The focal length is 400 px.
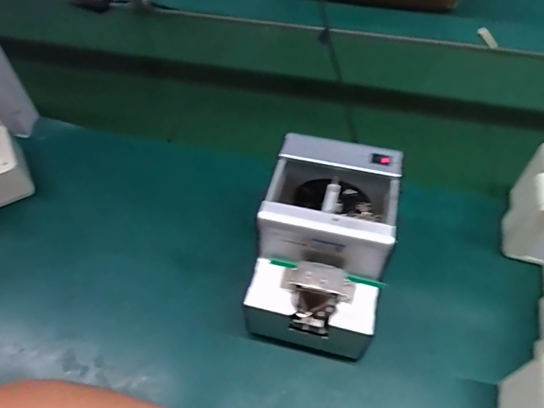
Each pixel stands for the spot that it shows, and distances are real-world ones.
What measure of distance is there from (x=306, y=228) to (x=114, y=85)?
610mm

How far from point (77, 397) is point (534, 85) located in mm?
974

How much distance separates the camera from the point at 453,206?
0.561 meters

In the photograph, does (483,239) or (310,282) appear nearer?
(310,282)

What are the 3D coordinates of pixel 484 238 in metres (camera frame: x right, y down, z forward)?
(0.277, 0.045, 0.525)

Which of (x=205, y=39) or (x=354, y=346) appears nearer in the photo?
(x=354, y=346)

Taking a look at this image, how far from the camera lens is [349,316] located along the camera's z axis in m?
0.386

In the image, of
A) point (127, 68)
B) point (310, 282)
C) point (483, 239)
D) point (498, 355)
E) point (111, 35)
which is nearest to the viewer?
point (310, 282)

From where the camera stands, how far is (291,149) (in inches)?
16.59

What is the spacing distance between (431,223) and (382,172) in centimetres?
17.1

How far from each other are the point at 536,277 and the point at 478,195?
141 mm

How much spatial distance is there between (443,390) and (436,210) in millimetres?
228

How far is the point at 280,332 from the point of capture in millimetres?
422

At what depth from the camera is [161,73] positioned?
31.93 inches

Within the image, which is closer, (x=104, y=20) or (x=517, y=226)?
(x=517, y=226)

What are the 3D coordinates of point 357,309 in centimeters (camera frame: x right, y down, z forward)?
(8.2, 10.1, 38.8)

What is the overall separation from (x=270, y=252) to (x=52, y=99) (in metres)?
0.647

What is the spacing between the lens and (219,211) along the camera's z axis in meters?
0.781

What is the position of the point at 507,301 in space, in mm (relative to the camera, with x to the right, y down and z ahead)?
(277, 114, 474)

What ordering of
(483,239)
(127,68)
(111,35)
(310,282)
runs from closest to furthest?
(310,282) < (483,239) < (127,68) < (111,35)

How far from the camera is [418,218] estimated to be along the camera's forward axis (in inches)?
21.04

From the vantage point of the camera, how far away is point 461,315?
18.51 inches

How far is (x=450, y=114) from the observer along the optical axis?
0.696m
